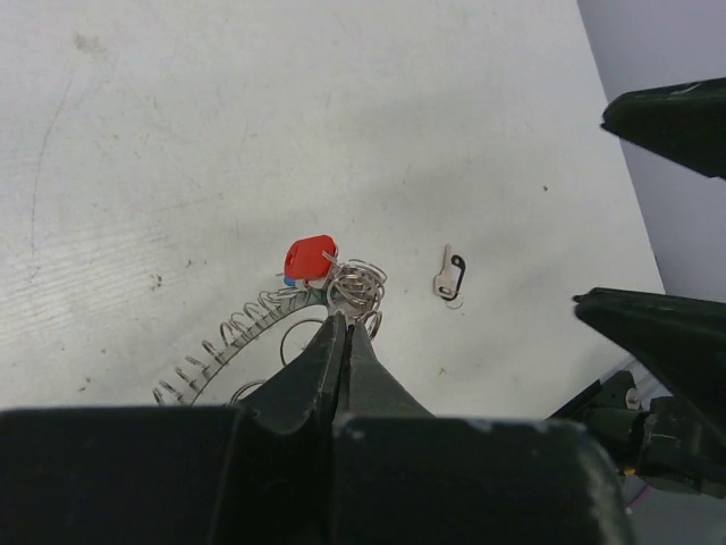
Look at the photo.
If you measured straight from the loose key at (449, 274) to pixel (708, 340) with a ruler, what would you get? In metres, please. Round it. Digits only.
Answer: 0.31
If you measured straight from pixel (416, 253) to pixel (179, 74) with a ruler, what would you get? In metres, please. Round it. Digits only.
Answer: 0.25
If you measured straight from pixel (430, 325) to pixel (44, 283) with a ruler, what would you get? In metres, please. Round it. Digits only.
Answer: 0.31
If you measured straight from pixel (245, 177) to pixel (650, 391) with a ruler, what would you get? In metres, please. Round it. Digits only.
Answer: 0.57
